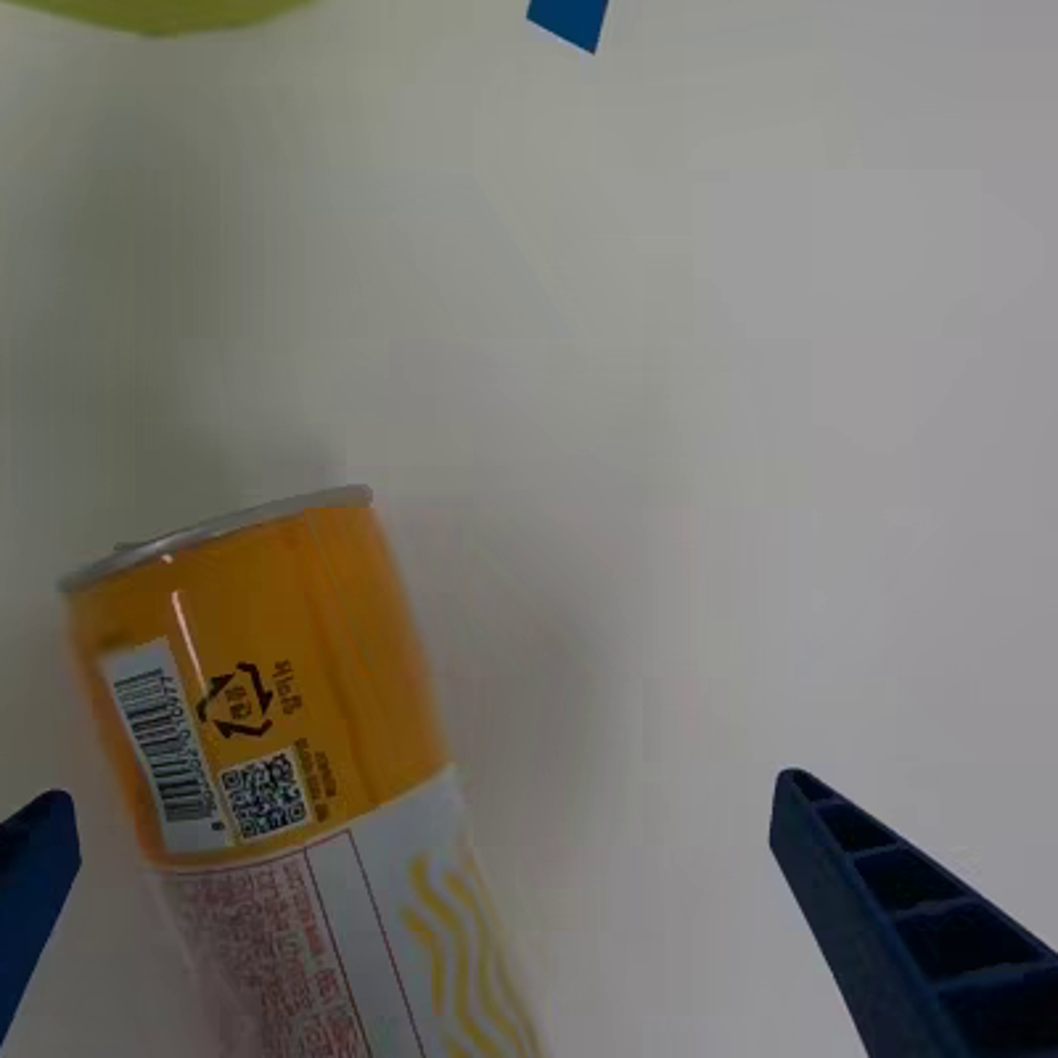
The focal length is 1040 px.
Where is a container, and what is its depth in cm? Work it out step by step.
Pixel: (326, 879)
Opposite edges: (205, 998), (493, 907)
Apparent size = √((493 - 205)² + (998 - 907)²) = 302 px
Physical size ≈ 4.4 cm
Depth = focal length · physical size / apparent size = 1040 · 4.4 / 302 = 15.2 cm
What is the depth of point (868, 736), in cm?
24.7
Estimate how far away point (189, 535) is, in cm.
14.5
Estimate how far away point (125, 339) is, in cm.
19.6
